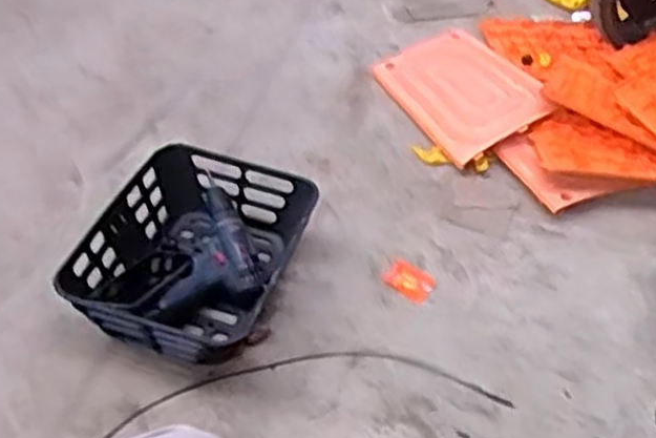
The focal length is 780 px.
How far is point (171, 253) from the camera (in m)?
1.097
